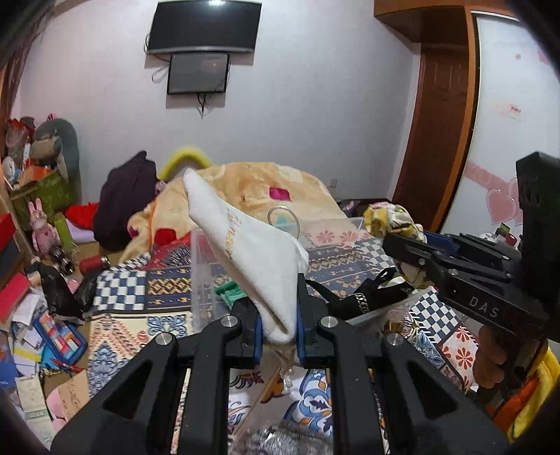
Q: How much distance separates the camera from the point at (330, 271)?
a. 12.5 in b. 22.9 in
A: a
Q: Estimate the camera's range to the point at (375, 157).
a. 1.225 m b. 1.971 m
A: b
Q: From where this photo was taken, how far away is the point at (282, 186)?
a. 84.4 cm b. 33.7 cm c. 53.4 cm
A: a
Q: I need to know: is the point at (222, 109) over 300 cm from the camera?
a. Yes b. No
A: b
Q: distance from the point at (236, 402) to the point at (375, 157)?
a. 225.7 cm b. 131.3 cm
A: a
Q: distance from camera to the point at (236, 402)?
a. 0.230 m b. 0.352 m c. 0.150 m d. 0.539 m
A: c
